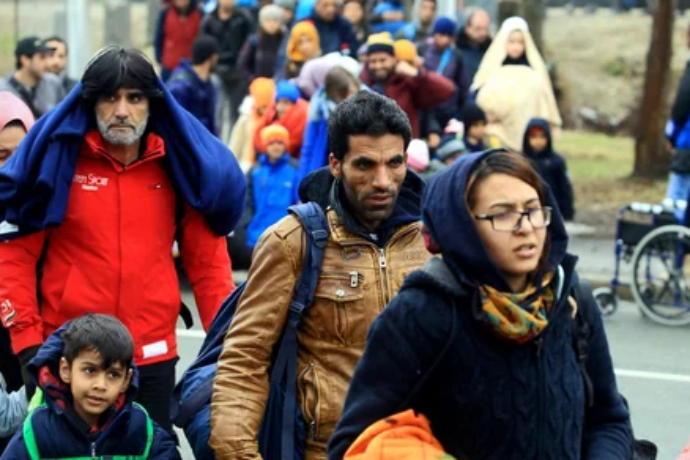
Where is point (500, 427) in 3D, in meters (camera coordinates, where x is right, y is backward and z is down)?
(0.33, -6.40, 0.42)

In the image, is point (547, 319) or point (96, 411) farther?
point (96, 411)

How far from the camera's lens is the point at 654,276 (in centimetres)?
2278

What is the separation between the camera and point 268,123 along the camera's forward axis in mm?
23950

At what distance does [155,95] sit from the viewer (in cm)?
992

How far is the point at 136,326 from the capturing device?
9.99 metres

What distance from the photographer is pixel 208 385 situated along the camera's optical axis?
8.58 meters

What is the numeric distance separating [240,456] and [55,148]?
1871 mm

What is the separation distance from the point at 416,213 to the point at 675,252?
45.5ft

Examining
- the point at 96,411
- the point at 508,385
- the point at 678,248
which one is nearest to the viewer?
the point at 508,385

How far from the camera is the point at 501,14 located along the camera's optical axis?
36.8 metres

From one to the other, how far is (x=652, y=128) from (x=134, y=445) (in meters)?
25.4

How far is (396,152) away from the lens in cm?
832

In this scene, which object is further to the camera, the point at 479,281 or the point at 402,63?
the point at 402,63

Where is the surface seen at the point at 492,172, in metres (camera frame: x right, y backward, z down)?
(0.32, -6.54, -0.13)

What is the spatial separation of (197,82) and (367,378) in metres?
20.5

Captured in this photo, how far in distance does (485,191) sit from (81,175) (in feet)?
11.7

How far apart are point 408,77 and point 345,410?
17.0 metres

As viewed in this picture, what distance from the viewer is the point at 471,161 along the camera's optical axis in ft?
21.5

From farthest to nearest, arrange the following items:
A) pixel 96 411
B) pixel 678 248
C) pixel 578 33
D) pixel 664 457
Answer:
1. pixel 578 33
2. pixel 678 248
3. pixel 664 457
4. pixel 96 411

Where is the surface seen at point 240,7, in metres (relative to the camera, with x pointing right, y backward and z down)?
(-1.42, -40.74, -3.02)

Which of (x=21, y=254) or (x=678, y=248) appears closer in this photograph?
(x=21, y=254)

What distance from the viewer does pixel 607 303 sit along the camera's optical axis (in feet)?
75.1
